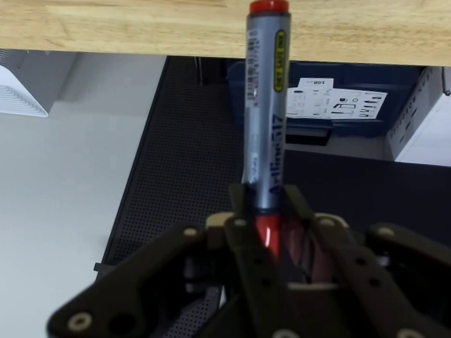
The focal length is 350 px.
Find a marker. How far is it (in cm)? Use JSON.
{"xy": [268, 112], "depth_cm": 14.9}
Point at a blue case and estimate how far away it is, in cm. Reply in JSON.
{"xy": [397, 84], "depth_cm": 70.7}
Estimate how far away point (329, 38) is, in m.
0.36
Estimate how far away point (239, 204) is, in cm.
14.4
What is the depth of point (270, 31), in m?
0.14
